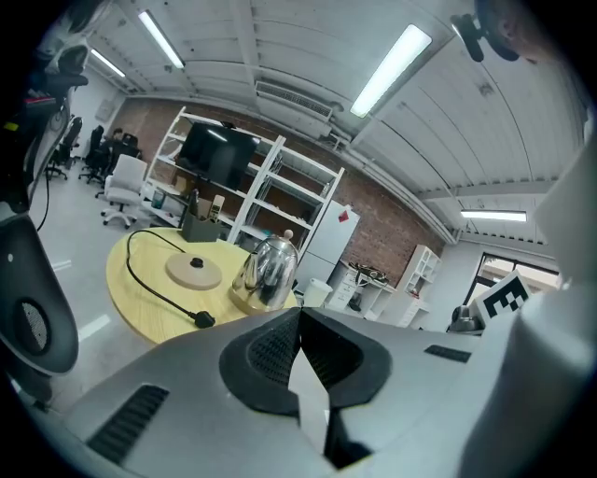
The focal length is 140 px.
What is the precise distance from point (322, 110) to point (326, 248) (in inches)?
81.11

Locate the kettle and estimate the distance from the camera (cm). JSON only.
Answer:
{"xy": [270, 274], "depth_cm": 31.5}

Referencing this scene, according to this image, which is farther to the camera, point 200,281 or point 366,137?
point 366,137

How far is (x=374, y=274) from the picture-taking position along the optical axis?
7.212 feet

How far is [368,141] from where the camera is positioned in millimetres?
2057

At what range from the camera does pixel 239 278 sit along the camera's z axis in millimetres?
325

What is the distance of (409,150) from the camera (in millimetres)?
1709

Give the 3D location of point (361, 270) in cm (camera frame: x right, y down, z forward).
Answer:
(103.3, 52.9, 218.9)

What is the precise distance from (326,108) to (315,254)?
7.009 feet

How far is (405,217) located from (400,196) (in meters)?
0.593

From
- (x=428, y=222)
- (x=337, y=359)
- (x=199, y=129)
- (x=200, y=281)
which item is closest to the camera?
(x=337, y=359)

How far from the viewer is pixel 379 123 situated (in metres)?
1.575

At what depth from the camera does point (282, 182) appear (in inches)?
74.90

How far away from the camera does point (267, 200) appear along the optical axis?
2.425 metres

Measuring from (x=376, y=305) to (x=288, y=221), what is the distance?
95.38 inches

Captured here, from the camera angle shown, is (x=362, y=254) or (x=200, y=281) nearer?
(x=200, y=281)

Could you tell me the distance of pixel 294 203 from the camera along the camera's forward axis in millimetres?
2465

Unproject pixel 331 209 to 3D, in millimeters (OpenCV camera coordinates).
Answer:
(466, -414, 1962)
